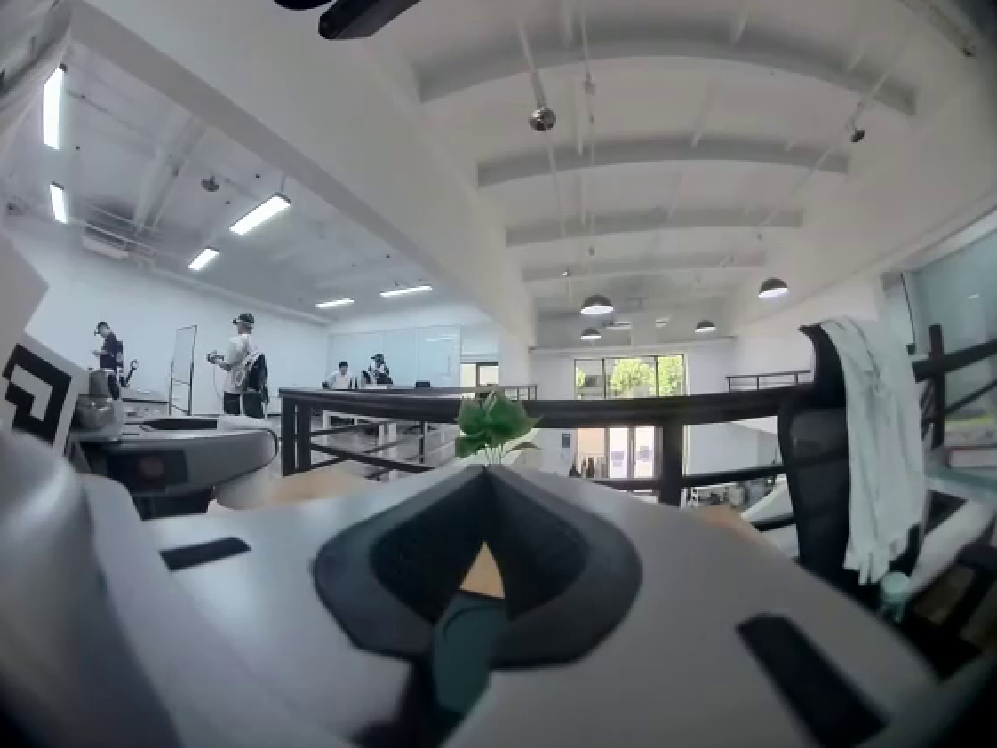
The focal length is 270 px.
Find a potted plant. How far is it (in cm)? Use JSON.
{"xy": [493, 418], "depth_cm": 44.6}
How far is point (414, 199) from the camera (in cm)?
204.5
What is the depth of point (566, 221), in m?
4.07
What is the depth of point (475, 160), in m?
2.97
